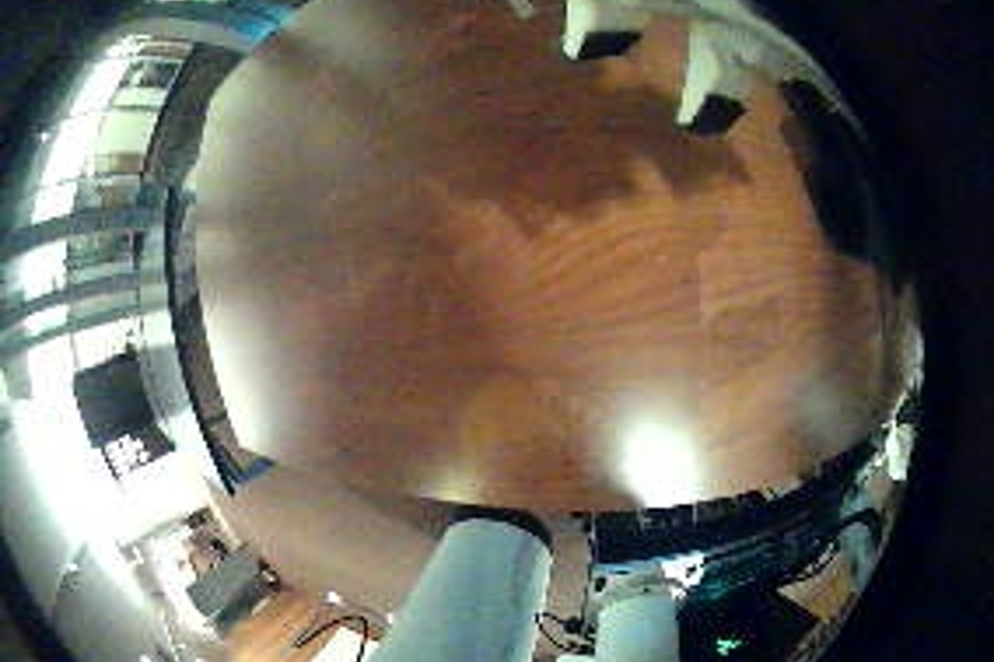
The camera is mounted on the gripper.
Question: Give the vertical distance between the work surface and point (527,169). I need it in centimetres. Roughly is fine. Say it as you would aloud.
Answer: Zero centimetres

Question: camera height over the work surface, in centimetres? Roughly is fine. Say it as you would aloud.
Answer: Fourteen centimetres

